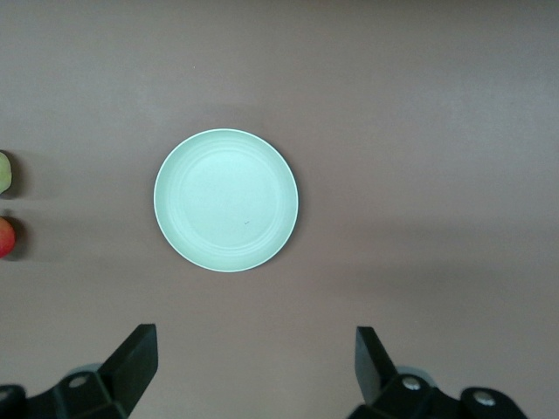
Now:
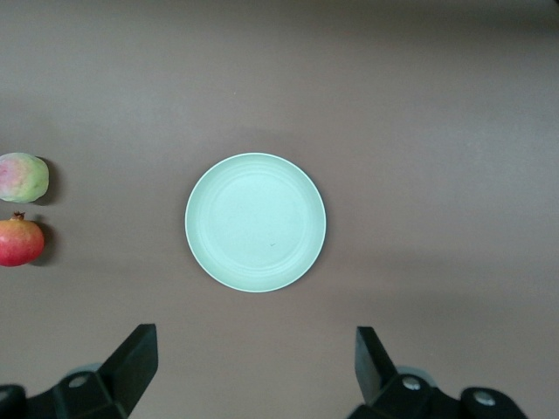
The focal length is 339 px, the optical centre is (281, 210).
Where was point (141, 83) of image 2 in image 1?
[95, 63]
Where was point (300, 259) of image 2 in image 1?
[275, 235]
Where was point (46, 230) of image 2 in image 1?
[16, 224]
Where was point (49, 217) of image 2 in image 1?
[17, 211]
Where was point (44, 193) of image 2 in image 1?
[8, 186]
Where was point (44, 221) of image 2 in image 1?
[12, 215]
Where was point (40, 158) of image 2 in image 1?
[0, 150]
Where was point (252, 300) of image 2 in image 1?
[232, 280]
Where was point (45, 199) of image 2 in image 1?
[11, 192]
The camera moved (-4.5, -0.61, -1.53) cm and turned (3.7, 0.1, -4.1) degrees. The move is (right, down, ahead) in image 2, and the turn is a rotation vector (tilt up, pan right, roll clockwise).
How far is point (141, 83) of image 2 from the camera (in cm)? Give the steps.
Same point in image 1: (95, 63)
Lens distortion: small
Corrected for the turn = (95, 63) rotated by (-3.7, -0.1, 4.1) degrees = (109, 76)
Parallax in x = 109 - 141 = -32 px
Pixels from centre = 109 - 281 = -172 px
Depth = (focal length * move right - pixels from centre * move ahead) / parallax = (339 * (-4.5) - (-172) * (-1.53)) / (-32) = (-1525.5 - 263.16) / (-32) = -1788.66 / (-32) = 55.9 cm
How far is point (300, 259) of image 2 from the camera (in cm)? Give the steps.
Same point in image 1: (275, 235)
Lens distortion: small
Corrected for the turn = (275, 235) rotated by (-3.7, -0.1, 4.1) degrees = (272, 257)
Parallax in x = 272 - 300 = -28 px
Pixels from centre = 272 - 281 = -9 px
Depth = (focal length * move right - pixels from centre * move ahead) / parallax = (339 * (-4.5) - (-9) * (-1.53)) / (-28) = (-1525.5 - 13.77) / (-28) = -1539.27 / (-28) = 55.0 cm
